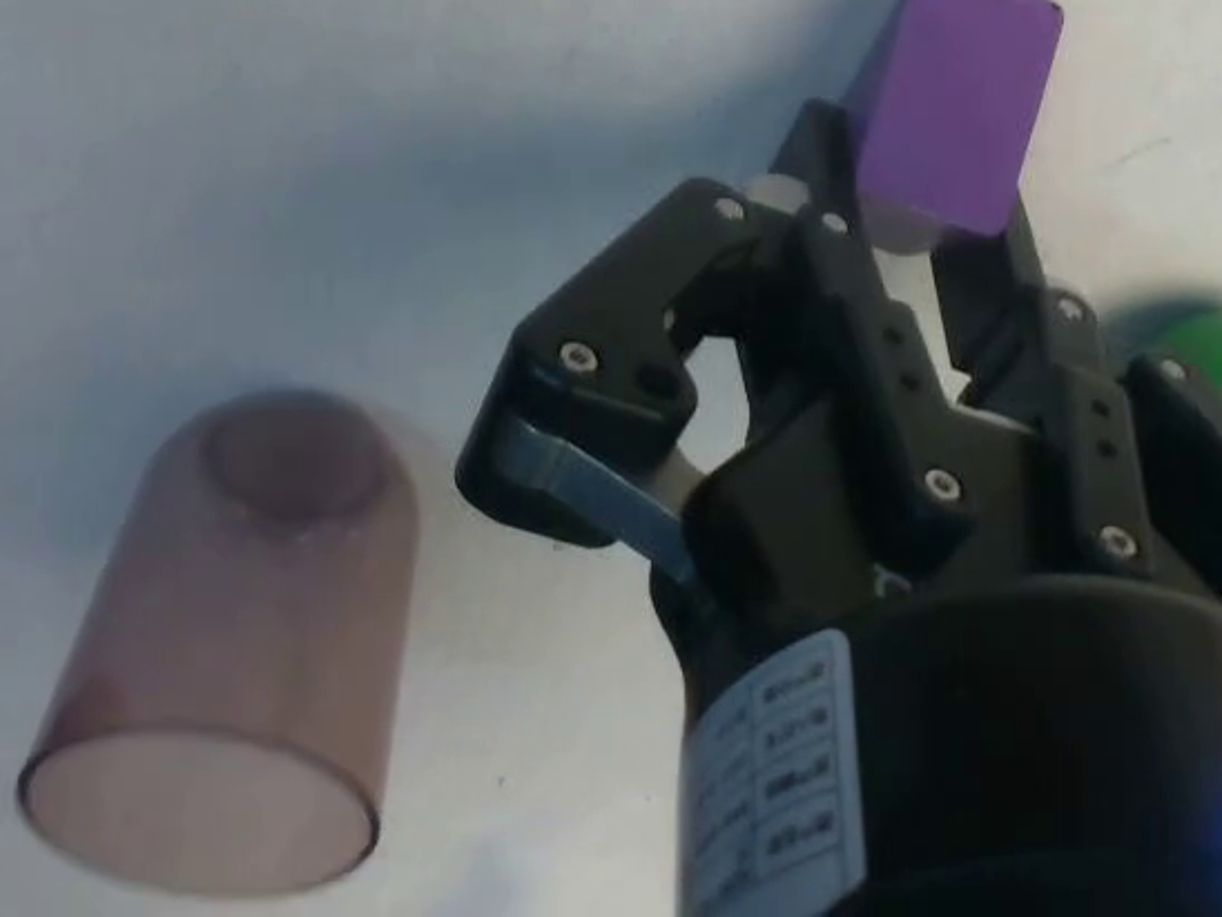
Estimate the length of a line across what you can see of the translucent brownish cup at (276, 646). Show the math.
True size: about 6.3 cm
Edges: (85, 620), (399, 664)
Size in pixels = sqrt((399 - 85)^2 + (664 - 620)^2) = 317 px
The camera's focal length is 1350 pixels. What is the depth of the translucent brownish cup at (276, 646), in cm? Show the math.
Distance = focal length * true size / size in pixels = 1350 * 6.3 / 317 = 26.8 cm
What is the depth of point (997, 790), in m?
0.102
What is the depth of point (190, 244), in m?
0.290
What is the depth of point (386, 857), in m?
0.476
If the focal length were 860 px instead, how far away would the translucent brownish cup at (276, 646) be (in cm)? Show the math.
Distance = focal length * true size / size in pixels = 860 * 6.3 / 317 = 17.1 cm
